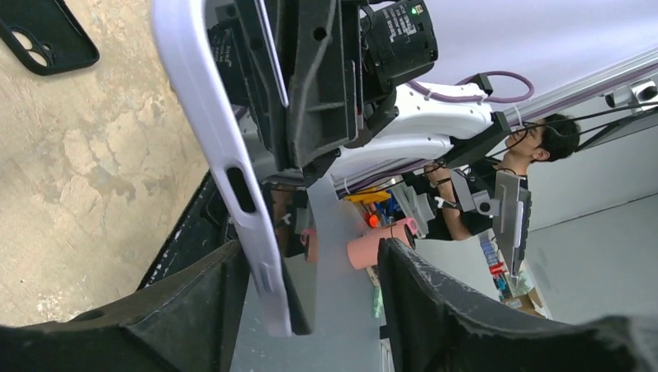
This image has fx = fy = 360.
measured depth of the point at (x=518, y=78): 66.8 cm
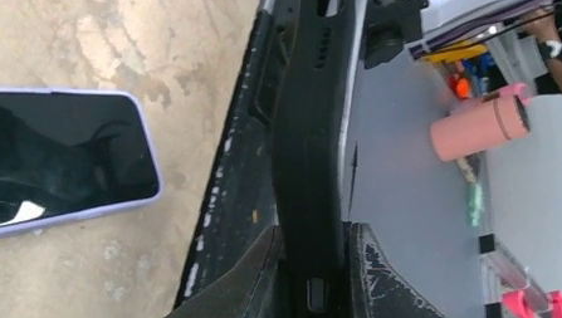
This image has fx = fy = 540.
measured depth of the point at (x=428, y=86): 85.2 cm
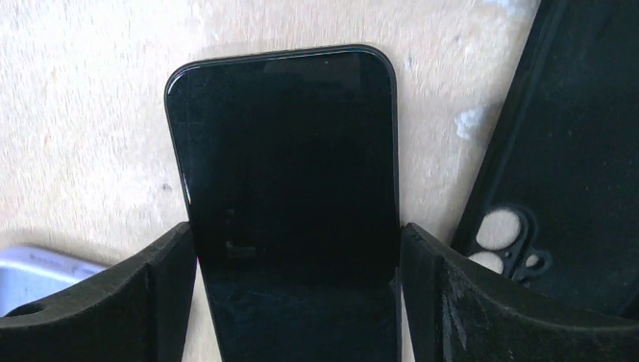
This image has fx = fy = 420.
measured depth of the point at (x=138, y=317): 9.0 cm
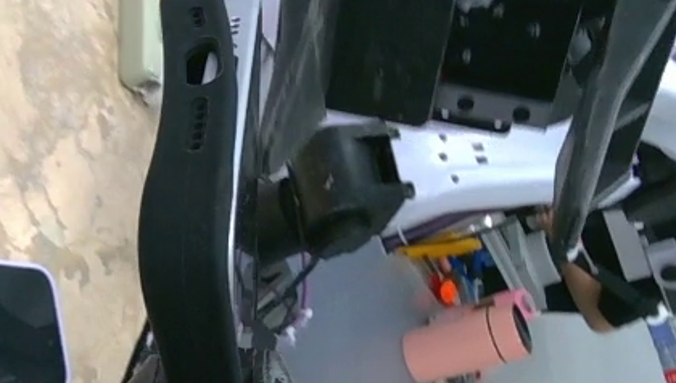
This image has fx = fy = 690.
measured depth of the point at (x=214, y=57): 11.0 cm
